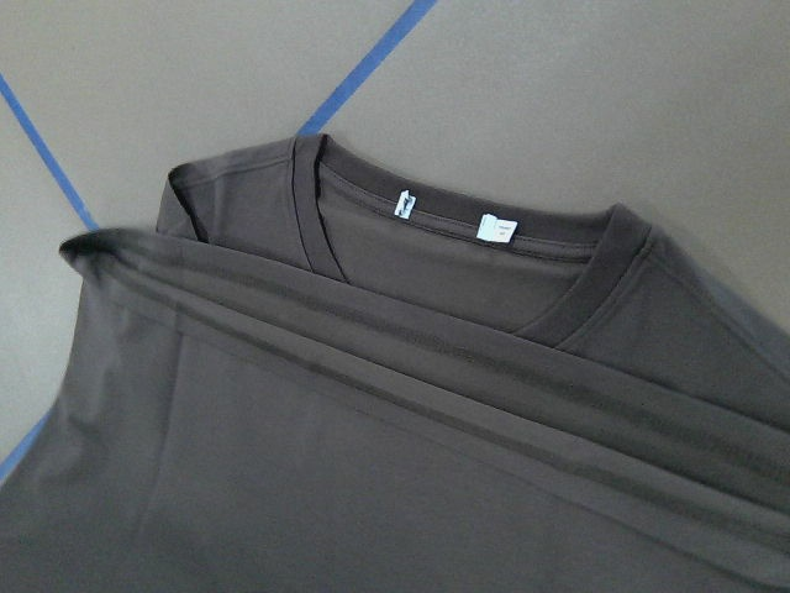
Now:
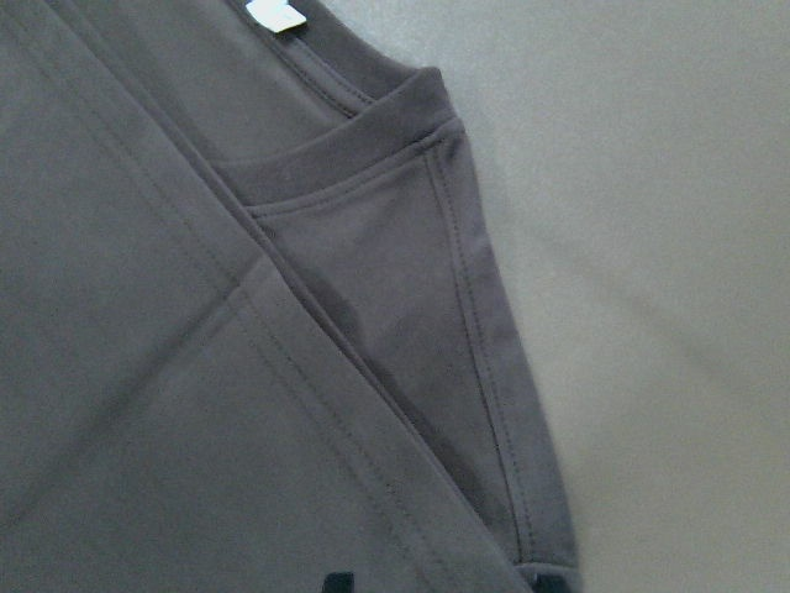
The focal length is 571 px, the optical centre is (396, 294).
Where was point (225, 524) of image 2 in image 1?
[444, 542]
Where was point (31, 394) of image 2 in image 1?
[334, 456]
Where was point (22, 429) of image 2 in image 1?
[331, 474]
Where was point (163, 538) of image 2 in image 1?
[411, 543]
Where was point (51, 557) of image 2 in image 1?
[350, 542]
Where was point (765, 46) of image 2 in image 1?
out of view
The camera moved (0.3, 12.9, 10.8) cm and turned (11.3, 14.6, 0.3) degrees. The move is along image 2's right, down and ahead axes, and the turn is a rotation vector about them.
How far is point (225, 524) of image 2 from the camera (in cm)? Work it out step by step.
In image 1: (444, 542)
Lens distortion: small
Without the rotation = (444, 542) rotated by (-11.3, -14.6, -0.3) degrees = (296, 695)
Shift in y = 695 - 524 = 171 px
Pixels from centre = 695 - 294 = 401 px
Depth = (focal length * move down - pixels from centre * move ahead) / shift = (571 * 12.9 - 401 * 10.8) / 171 = (7365.9 - 4330.8) / 171 = 3035.1 / 171 = 17.7 cm
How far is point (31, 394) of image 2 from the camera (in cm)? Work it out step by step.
In image 1: (334, 456)
Lens distortion: small
Without the rotation = (334, 456) rotated by (-11.3, -14.6, -0.3) degrees = (168, 604)
Shift in y = 604 - 394 = 210 px
Pixels from centre = 604 - 294 = 310 px
Depth = (focal length * move down - pixels from centre * move ahead) / shift = (571 * 12.9 - 310 * 10.8) / 210 = (7365.9 - 3348) / 210 = 4017.9 / 210 = 19.1 cm
